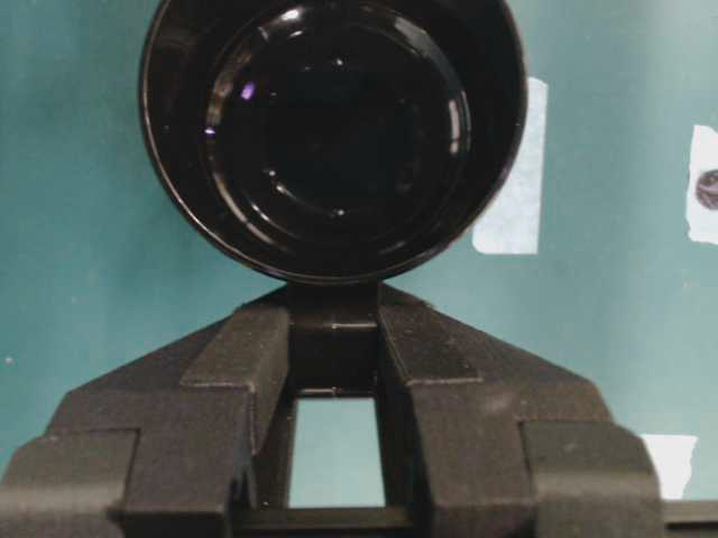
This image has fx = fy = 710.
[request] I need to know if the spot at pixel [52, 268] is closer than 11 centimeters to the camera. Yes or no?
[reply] no
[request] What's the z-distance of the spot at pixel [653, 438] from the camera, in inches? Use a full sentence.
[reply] From the lens, the spot at pixel [653, 438] is about 7.7 inches away.
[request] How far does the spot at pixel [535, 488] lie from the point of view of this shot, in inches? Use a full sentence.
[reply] The spot at pixel [535, 488] lies at roughly 2.8 inches from the camera.
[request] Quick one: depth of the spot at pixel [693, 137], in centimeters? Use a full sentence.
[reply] From where the picture was taken, the spot at pixel [693, 137] is about 19.1 centimeters away.
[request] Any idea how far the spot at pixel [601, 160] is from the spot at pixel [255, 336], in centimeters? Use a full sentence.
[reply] The spot at pixel [255, 336] lies at a distance from the spot at pixel [601, 160] of about 12.4 centimeters.
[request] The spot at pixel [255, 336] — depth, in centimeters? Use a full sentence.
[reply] Along the camera's viewing axis, the spot at pixel [255, 336] is 10.8 centimeters out.
